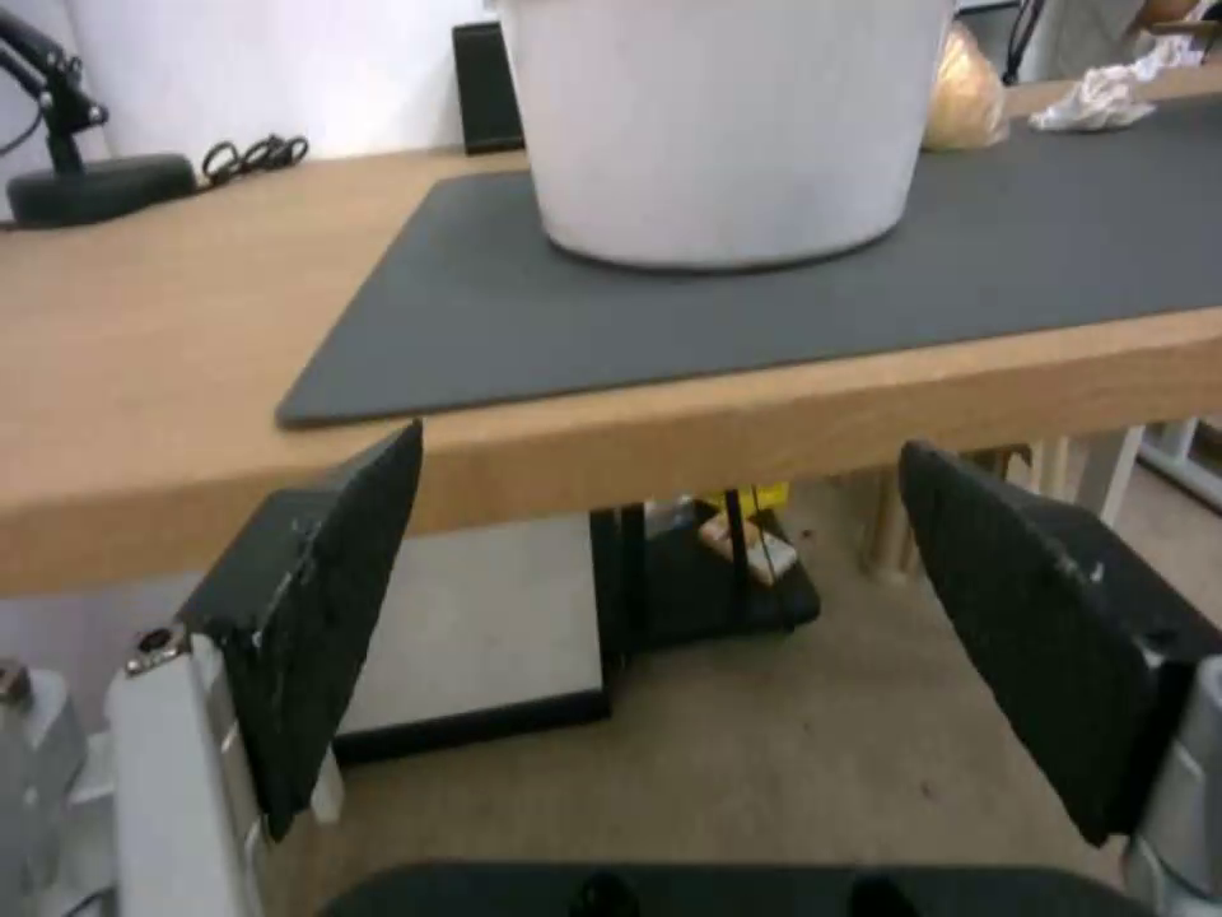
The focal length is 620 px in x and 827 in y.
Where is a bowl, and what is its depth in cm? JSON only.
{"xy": [724, 127], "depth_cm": 23.9}
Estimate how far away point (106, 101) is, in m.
0.72
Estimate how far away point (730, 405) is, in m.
0.18
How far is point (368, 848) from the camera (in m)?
0.97
